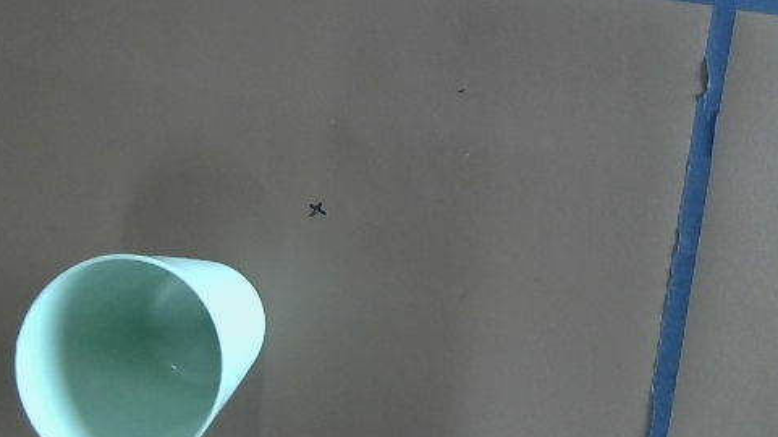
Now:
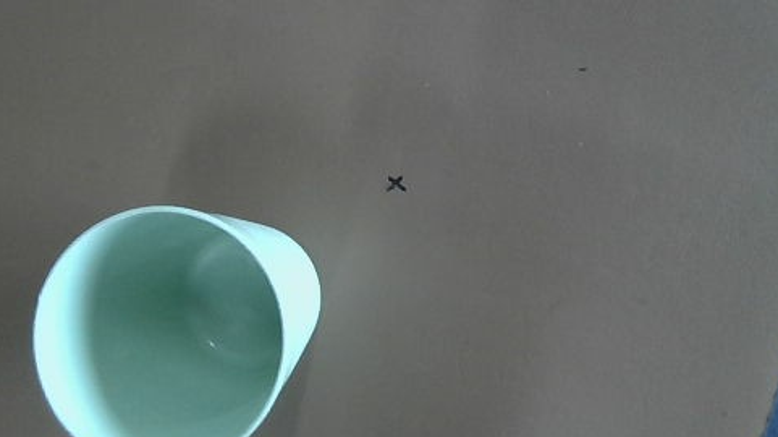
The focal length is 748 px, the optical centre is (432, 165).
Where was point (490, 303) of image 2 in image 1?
[410, 300]
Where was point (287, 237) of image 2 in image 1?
[228, 268]
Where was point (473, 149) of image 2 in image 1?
[378, 171]
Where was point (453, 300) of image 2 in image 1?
[378, 302]
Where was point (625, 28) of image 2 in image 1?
[491, 52]
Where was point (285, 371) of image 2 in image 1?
[229, 380]
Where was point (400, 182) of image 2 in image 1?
[320, 207]
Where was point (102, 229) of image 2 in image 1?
[63, 280]
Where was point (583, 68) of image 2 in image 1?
[460, 90]
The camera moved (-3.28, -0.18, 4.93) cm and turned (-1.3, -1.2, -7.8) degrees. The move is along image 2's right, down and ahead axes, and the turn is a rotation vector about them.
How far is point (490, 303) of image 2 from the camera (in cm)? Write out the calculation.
In image 1: (410, 300)
Lens distortion: small
Corrected for the turn = (410, 300) rotated by (1.3, 1.2, 7.8) degrees = (409, 279)
Parallax in x = 409 - 490 = -81 px
Pixels from centre = 409 - 432 = -23 px
Depth = (focal length · move right - pixels from centre · move ahead) / parallax = (748 · (-3.28) - (-23) · 4.93) / (-81) = (-2453.44 - (-113.39)) / (-81) = -2340.05 / (-81) = 28.9 cm
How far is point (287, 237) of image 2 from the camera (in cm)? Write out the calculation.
In image 1: (228, 268)
Lens distortion: small
Corrected for the turn = (228, 268) rotated by (1.3, 1.2, 7.8) degrees = (234, 223)
Parallax in x = 234 - 287 = -53 px
Pixels from centre = 234 - 432 = -198 px
Depth = (focal length · move right - pixels from centre · move ahead) / parallax = (748 · (-3.28) - (-198) · 4.93) / (-53) = (-2453.44 - (-976.14)) / (-53) = -1477.3 / (-53) = 27.9 cm
